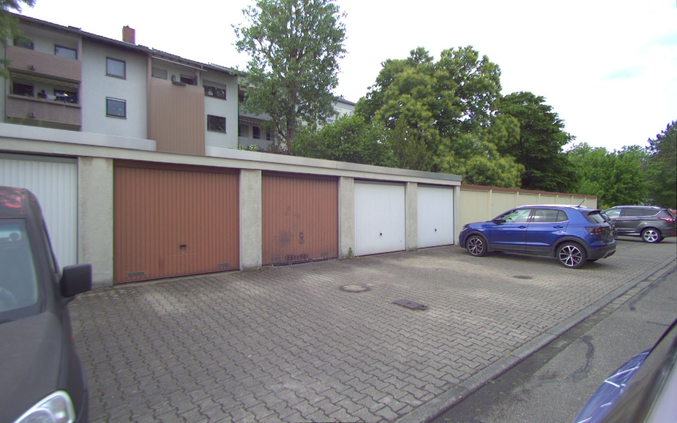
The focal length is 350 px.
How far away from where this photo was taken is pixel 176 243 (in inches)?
282

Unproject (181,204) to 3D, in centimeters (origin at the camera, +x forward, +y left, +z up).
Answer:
(723, 314, 6)

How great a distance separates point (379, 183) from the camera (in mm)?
11081

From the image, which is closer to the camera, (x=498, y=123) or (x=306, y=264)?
(x=306, y=264)

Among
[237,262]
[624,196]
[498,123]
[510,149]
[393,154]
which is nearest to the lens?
[237,262]

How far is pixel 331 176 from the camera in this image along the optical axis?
9841mm

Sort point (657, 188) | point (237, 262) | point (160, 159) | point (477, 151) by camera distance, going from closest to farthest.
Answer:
point (160, 159) < point (237, 262) < point (477, 151) < point (657, 188)

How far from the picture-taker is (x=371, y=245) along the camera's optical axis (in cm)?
1080

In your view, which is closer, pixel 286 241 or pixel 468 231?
pixel 286 241

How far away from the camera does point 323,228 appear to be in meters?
9.62

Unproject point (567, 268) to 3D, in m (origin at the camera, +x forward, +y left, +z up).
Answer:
(8.68, -5.80, -1.45)

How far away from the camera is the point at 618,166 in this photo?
165 feet

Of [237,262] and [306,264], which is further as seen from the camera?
[306,264]

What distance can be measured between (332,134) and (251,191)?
10.9 meters

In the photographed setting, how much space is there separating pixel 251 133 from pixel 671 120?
70698 mm

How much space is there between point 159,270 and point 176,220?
3.33ft

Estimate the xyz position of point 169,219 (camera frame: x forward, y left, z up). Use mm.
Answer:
(7085, 3335, -228)

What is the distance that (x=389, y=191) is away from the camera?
11.4m

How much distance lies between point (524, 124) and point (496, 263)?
2501 centimetres

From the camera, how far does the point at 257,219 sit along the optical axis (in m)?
8.22

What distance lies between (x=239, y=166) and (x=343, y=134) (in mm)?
10079

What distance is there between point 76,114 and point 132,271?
20217 mm

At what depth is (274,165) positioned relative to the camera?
848 cm
